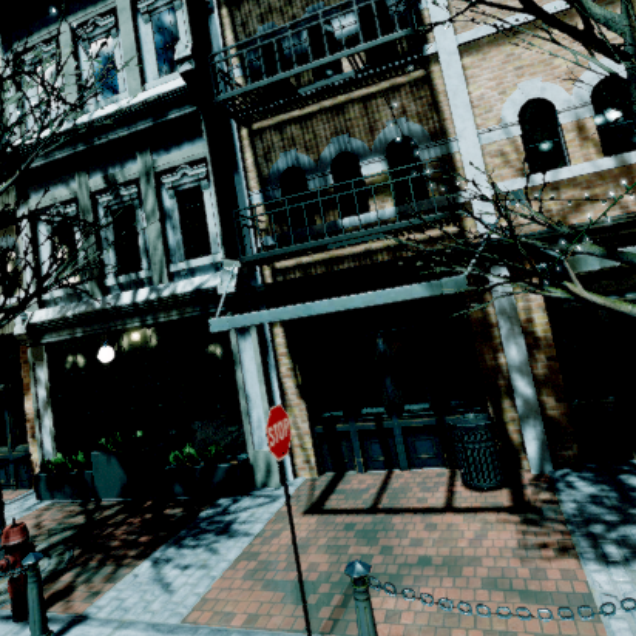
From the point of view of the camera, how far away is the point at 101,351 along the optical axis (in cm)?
946

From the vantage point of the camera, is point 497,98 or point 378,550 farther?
point 497,98

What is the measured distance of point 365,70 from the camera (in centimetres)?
748

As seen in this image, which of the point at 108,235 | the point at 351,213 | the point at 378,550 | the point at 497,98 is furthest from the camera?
the point at 108,235

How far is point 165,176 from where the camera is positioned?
9151 mm

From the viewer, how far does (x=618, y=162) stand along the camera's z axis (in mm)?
7140

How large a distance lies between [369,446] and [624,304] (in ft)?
18.2

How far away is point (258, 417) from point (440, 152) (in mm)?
5392

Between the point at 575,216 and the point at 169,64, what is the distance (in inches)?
308

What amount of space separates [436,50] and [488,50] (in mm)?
797

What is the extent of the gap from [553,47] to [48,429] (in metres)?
11.7

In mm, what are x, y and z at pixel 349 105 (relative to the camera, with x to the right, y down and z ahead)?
(542, -3726, 8245)

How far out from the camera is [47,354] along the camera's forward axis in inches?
405

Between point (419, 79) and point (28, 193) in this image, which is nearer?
point (419, 79)

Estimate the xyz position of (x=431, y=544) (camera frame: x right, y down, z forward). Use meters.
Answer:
(1.25, 2.50, 6.17)

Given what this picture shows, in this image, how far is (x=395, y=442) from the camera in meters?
8.63

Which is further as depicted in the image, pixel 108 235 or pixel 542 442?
pixel 108 235

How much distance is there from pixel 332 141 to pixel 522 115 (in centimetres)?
302

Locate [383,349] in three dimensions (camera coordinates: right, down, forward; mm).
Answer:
(1063, 463, 8554)

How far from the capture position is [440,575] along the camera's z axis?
18.1 feet

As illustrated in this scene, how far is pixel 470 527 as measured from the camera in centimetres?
644

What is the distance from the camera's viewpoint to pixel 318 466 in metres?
9.06

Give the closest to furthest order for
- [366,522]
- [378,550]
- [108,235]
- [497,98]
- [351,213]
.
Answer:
1. [378,550]
2. [366,522]
3. [497,98]
4. [351,213]
5. [108,235]
